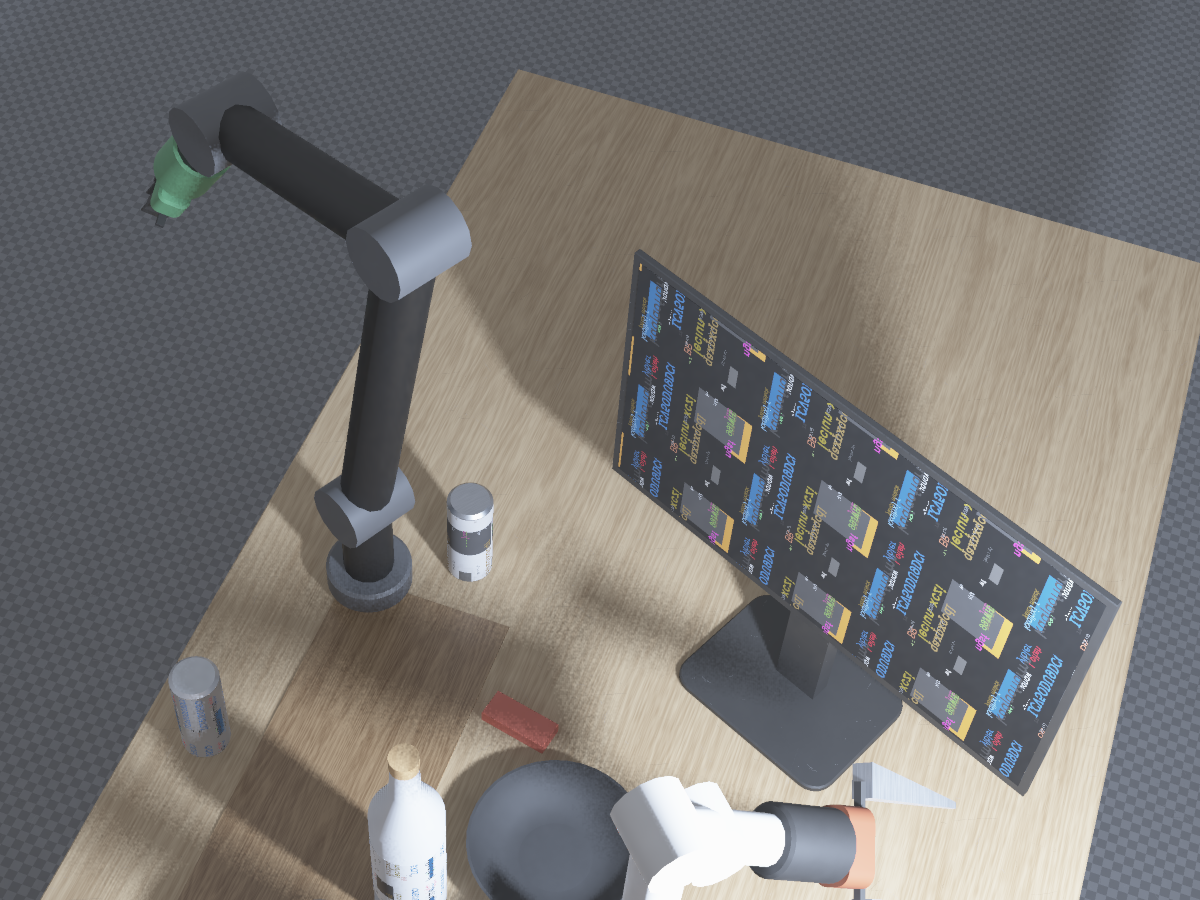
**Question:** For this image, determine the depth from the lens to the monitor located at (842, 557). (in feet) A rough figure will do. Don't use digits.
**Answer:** Six feet

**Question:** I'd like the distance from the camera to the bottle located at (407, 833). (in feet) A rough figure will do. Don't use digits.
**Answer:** Six feet

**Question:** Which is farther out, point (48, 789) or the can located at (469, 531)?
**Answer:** Point (48, 789)

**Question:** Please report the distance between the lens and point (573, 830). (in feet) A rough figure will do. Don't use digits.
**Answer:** Seven feet

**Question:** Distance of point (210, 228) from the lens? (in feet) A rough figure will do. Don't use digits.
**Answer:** Thirteen feet

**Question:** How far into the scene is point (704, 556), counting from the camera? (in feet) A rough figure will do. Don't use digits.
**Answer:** Eight feet

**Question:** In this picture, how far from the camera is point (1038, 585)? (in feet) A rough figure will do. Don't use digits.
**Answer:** Six feet

